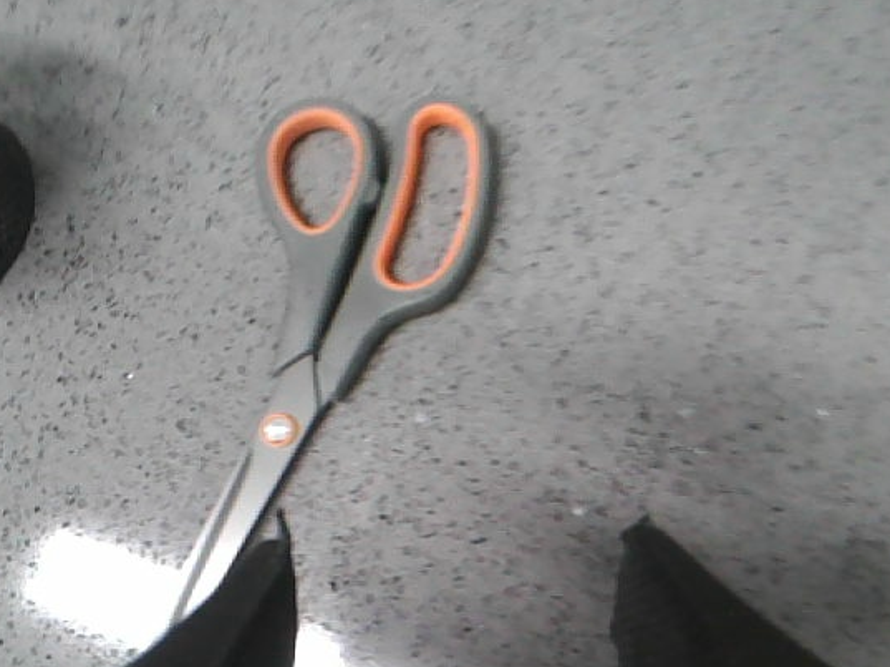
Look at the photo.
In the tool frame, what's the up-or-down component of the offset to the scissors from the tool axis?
up 4 millimetres
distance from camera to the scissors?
approx. 249 millimetres
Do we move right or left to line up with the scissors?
left
